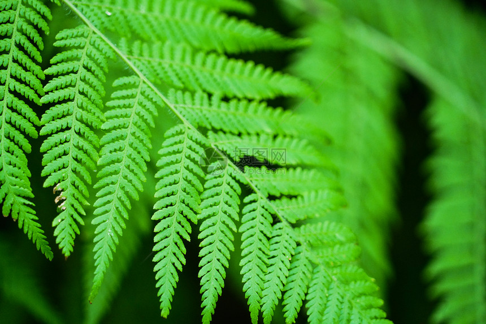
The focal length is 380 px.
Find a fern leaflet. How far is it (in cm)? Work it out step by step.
Position in the image: (73, 126)
Endpoints: (64, 255), (81, 26)
Apparent size = sqrt((81 - 64)^2 + (255 - 26)^2) = 230 px
Real size: about 9.5 cm
Depth = focal length * real size / apparent size = 380 * 9.5 / 230 = 15.7 cm
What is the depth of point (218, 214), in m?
0.160
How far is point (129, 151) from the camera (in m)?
0.158
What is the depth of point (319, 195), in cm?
18.1
